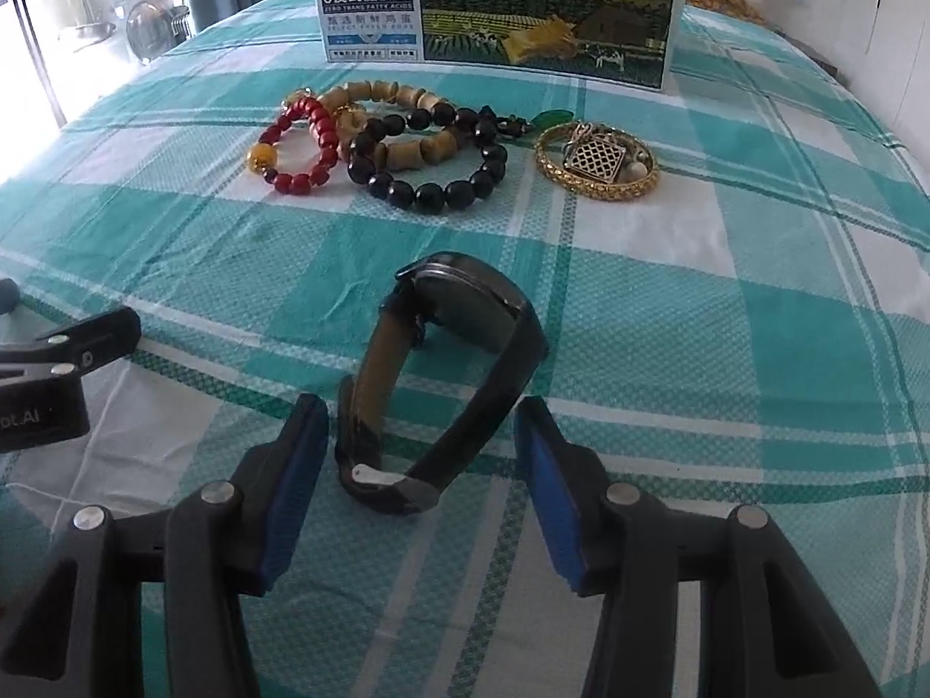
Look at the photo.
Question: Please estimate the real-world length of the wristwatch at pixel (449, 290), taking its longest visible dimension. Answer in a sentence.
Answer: The length of the wristwatch at pixel (449, 290) is about 6.7cm.

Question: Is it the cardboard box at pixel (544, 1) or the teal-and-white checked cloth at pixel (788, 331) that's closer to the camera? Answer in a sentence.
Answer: Of the cardboard box at pixel (544, 1) and the teal-and-white checked cloth at pixel (788, 331), the camera is closer to the teal-and-white checked cloth.

